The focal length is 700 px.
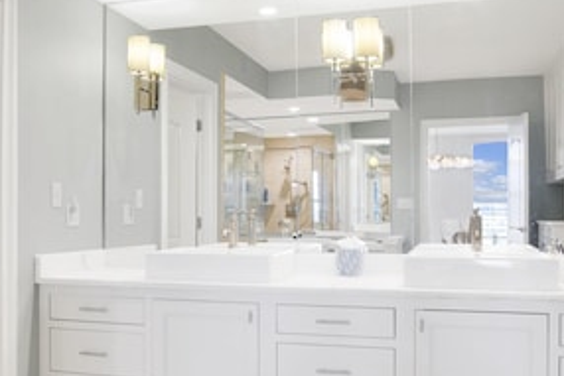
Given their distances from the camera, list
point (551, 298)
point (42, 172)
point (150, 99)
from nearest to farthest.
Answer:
point (551, 298) → point (42, 172) → point (150, 99)

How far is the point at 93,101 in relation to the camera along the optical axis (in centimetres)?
353

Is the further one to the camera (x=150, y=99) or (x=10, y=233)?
(x=150, y=99)

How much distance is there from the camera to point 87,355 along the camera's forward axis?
3038mm

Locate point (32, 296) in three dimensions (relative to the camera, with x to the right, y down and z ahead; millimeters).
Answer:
(-1130, 491, 3069)

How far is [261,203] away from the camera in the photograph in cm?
351

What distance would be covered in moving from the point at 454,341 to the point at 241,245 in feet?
4.04

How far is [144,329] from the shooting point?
297 centimetres

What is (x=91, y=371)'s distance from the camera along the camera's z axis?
3.03 meters

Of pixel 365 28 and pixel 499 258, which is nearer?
pixel 499 258

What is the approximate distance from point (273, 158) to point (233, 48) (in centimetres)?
61

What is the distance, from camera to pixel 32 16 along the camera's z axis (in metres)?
3.08

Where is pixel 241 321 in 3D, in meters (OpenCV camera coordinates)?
(-0.17, 0.55, 2.86)

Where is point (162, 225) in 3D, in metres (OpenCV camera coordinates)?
(-0.63, 0.20, 3.65)

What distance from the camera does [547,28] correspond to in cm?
321

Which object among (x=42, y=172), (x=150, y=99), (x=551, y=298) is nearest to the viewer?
(x=551, y=298)

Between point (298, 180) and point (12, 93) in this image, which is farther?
point (298, 180)

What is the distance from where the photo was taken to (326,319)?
9.10ft

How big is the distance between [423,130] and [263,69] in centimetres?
83

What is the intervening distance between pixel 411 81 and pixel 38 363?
214 cm

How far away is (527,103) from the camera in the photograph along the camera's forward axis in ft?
10.6

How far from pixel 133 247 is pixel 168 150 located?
1.79 feet

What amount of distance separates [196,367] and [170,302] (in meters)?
0.29
